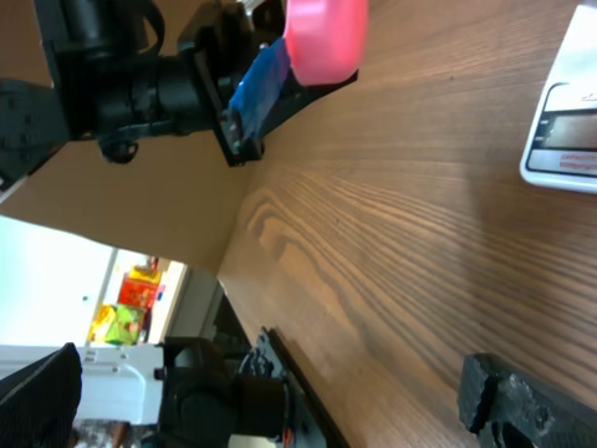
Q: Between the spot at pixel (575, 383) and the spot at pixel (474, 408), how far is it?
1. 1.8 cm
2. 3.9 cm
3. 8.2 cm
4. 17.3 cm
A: 4.
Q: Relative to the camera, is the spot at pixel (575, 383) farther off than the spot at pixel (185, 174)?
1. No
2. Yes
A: 1.
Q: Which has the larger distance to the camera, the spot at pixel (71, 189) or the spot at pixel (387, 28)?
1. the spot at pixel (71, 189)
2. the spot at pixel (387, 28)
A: 1.
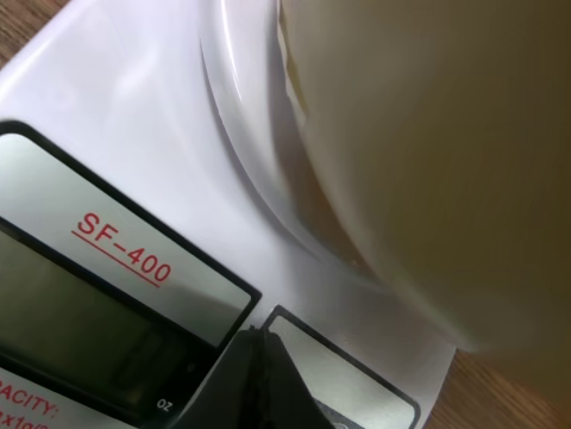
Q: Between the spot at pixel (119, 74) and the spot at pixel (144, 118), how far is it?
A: 1.0 cm.
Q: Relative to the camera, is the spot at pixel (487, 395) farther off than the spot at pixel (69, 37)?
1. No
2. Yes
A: 2.
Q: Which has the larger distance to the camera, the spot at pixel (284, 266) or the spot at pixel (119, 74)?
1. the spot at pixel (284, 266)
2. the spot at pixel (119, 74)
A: 1.
